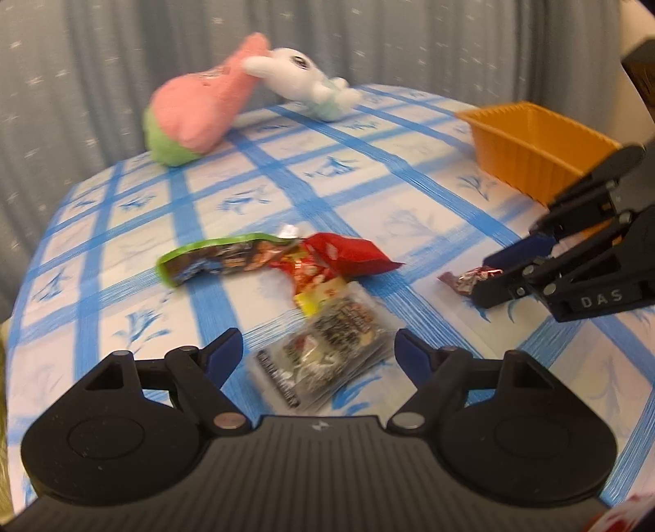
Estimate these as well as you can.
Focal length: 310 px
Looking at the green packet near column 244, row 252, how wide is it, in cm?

2.6 cm.

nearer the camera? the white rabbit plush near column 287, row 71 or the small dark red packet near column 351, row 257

The small dark red packet.

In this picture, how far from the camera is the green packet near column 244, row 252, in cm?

21.7 cm.

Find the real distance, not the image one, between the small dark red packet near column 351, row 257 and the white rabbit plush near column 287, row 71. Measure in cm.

32.8 cm.

